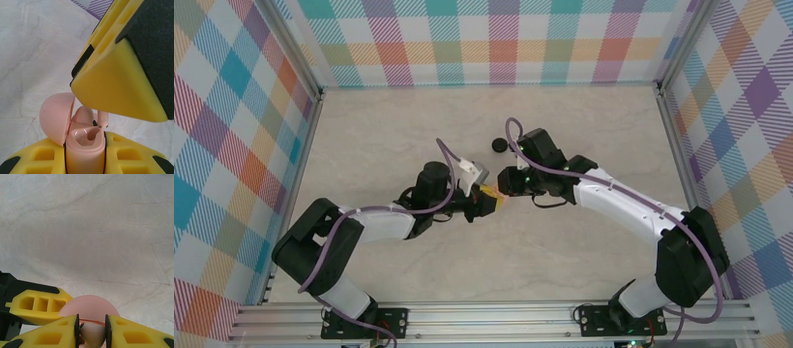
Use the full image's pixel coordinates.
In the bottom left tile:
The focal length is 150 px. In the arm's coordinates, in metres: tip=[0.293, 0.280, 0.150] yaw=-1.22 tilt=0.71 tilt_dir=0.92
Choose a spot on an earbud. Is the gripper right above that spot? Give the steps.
Earbud: at (92, 338)
Going straight down, the gripper lands at: (92, 322)
Offset right in the image ≈ 0.002 m
Offset up in the image ≈ -0.008 m
Image right, in the arm's axes = (cos(yaw), sin(yaw)) = (cos(-1.22), sin(-1.22)) = (0.344, -0.939)
Image up, in the arm's axes = (-sin(yaw), cos(yaw)) = (0.939, 0.344)
Move = offset right · image right + offset up · image up = 0.002 · (0.344, -0.939) + (-0.008) · (0.939, 0.344) = (-0.007, -0.005) m
Target = tip + move = (0.293, 0.280) + (-0.007, -0.005) = (0.286, 0.275) m
Length of the move = √((-0.007)² + (-0.005)²) = 0.009 m
Lined up (within 0.02 m)? 0.009 < 0.02, so yes
